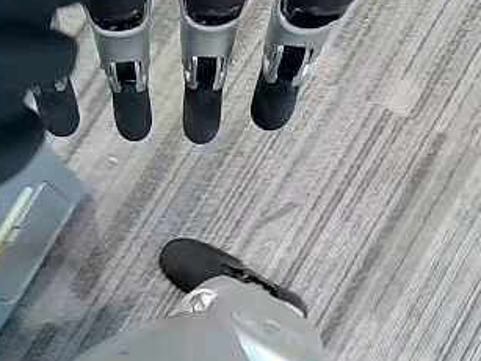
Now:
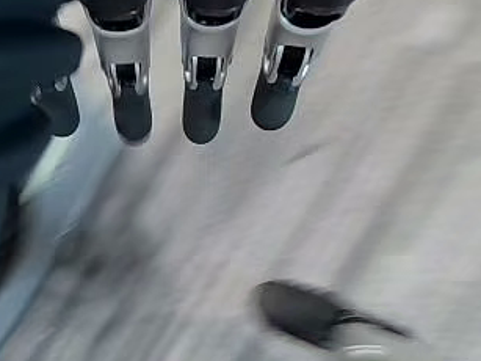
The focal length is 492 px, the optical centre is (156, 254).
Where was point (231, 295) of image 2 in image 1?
out of view
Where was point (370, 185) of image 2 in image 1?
[319, 257]
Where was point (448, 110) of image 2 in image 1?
[385, 183]
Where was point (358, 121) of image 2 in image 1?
[301, 193]
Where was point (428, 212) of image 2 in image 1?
[376, 283]
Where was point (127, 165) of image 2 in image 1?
[64, 238]
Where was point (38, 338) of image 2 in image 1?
out of view
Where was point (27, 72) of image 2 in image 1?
on the gripper
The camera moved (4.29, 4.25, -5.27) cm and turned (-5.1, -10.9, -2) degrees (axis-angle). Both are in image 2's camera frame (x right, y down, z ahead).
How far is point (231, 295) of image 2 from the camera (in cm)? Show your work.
Match in image 1: out of view, so can't triangulate
Depth by eye: about 58.9 cm
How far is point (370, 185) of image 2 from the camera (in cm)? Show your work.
Match in image 1: (319, 257)
Lens distortion: small
Corrected for the turn = (319, 257) rotated by (5.1, 10.9, 2) degrees = (433, 219)
Parallax in x = 433 - 370 = 63 px
Pixels from centre = 433 - 156 = 277 px
Depth = (focal length * move right - pixels from centre * move ahead) / parallax = (492 * 4.29 - 277 * (-5.27)) / 63 = (2110.68 - (-1459.79)) / 63 = 3570.47 / 63 = 56.7 cm
